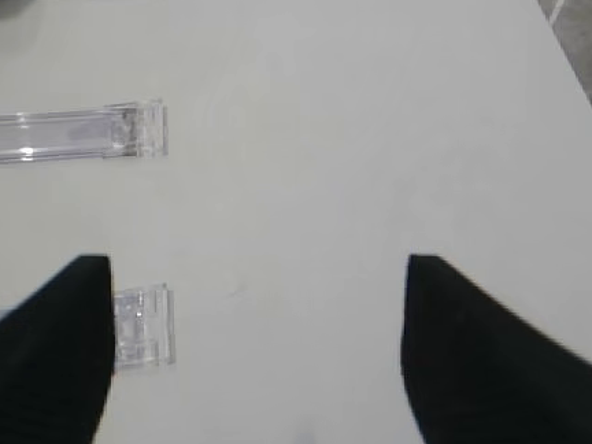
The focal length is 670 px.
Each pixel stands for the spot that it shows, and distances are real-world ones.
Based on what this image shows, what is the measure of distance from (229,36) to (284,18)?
0.04 m

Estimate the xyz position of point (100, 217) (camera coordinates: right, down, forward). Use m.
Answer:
(-0.098, -0.002, 0.334)

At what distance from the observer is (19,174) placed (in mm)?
341

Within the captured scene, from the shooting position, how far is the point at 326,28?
0.43 m

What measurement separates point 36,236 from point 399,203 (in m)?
0.19

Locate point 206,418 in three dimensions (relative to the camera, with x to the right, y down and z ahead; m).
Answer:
(-0.038, 0.082, 0.289)

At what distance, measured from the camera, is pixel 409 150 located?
38.6 centimetres

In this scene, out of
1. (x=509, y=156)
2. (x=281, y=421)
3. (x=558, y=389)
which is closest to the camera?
(x=558, y=389)

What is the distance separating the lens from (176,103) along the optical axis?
1.260 feet

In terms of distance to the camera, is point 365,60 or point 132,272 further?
point 365,60

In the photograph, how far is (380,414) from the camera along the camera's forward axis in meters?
0.30

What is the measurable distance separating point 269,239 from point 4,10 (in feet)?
0.76

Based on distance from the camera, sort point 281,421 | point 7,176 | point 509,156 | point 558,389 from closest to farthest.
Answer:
point 558,389, point 281,421, point 7,176, point 509,156

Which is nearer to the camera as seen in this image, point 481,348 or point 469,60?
point 481,348

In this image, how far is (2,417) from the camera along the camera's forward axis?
2.80 inches

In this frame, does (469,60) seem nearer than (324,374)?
No

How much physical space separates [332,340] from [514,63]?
236 mm

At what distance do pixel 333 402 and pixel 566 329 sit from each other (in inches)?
4.81

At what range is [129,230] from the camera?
0.33 metres

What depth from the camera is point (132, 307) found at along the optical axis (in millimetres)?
309

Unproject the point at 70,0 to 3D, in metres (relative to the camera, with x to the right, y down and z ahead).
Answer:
(-0.147, -0.144, 0.421)

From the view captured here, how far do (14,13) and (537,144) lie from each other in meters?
0.33

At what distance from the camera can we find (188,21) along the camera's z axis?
425 millimetres
